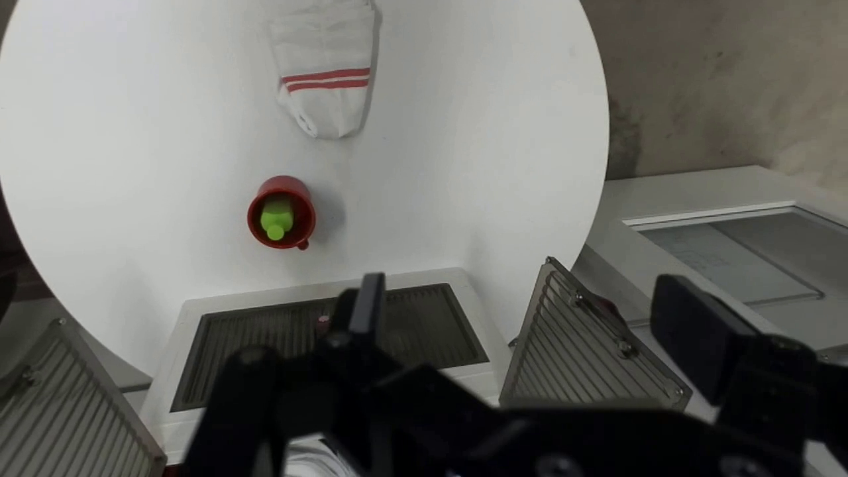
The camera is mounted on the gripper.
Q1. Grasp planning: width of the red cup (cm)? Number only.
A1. 9.6

